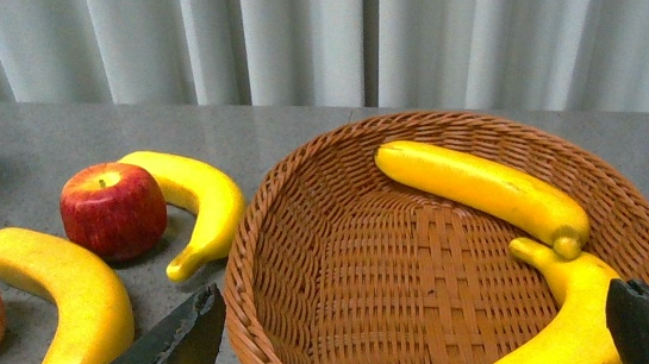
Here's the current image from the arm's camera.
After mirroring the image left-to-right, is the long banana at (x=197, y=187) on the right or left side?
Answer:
Right
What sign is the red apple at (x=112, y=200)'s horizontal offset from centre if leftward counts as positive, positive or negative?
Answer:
Positive
